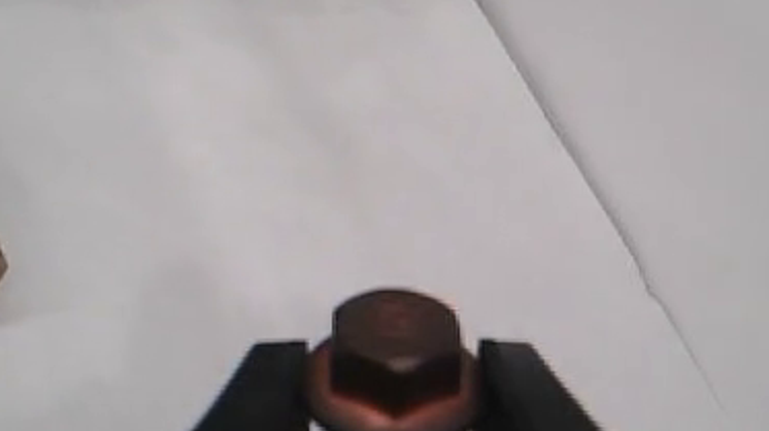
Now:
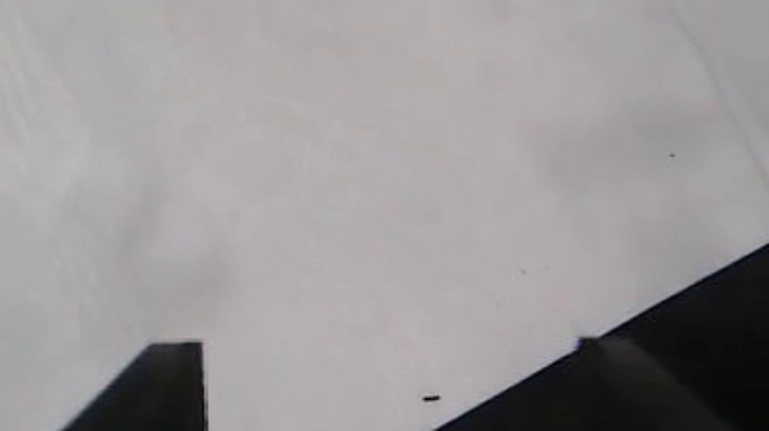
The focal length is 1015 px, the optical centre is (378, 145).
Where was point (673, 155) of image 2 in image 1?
out of view
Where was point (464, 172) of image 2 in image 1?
out of view
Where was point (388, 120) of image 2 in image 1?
out of view
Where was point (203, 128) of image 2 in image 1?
out of view
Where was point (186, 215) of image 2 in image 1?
out of view
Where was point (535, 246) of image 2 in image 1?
out of view
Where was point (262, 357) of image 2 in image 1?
out of view
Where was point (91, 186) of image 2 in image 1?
out of view
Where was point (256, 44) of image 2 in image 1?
out of view
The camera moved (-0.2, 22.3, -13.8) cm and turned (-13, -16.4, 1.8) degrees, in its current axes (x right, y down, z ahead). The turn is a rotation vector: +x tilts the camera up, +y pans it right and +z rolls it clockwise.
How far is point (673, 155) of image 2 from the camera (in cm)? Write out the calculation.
Match in image 1: out of view, so can't triangulate
Estimated depth ≈ 59.5 cm
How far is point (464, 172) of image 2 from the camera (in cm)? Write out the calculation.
Match in image 1: out of view, so can't triangulate
Estimated depth ≈ 53.2 cm
